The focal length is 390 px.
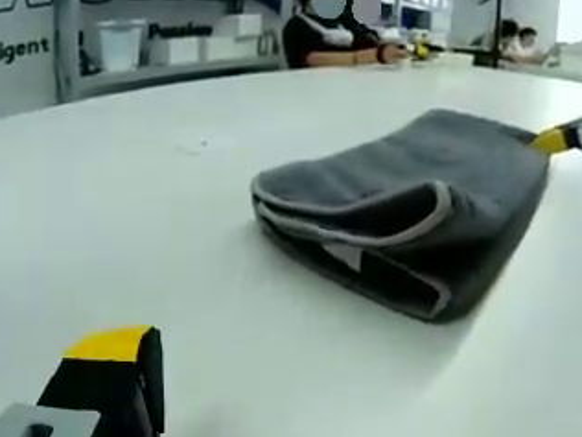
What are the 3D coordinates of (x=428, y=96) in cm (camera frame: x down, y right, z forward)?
(-27.5, 30.7, 81.6)

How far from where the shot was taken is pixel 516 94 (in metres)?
0.898

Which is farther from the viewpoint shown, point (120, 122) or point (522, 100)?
point (522, 100)

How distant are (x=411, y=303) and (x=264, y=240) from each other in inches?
4.55

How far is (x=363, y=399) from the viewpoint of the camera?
149 millimetres

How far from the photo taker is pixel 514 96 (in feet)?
2.853

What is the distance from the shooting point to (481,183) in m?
0.299

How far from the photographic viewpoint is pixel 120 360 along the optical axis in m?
0.097

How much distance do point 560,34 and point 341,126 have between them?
5996 millimetres

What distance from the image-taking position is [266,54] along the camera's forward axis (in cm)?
255.4

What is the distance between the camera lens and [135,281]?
0.749ft

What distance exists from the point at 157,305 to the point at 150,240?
0.076 meters

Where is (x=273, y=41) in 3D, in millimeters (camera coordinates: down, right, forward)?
(-1252, -169, 2621)

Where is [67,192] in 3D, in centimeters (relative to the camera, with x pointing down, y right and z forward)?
(-1.6, -22.8, 34.7)

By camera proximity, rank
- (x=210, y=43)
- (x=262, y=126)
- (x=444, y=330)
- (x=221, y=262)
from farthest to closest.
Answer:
(x=210, y=43)
(x=262, y=126)
(x=221, y=262)
(x=444, y=330)

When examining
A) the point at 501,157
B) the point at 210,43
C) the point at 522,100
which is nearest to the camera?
the point at 501,157

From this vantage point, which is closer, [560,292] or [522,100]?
[560,292]

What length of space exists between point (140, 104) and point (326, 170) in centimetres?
61.6

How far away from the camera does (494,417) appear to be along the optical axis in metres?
0.128

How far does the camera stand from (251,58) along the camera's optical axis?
8.024 feet

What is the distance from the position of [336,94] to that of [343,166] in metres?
0.541

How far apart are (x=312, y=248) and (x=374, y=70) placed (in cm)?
124.9
